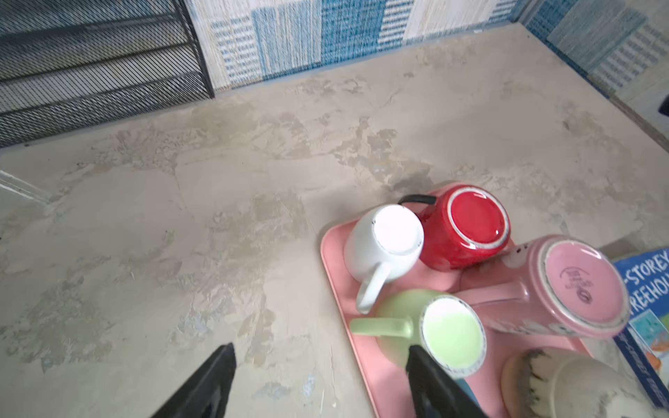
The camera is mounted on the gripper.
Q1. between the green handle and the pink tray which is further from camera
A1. the pink tray

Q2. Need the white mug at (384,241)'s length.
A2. about 105 millimeters

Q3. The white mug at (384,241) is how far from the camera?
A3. about 230 millimeters

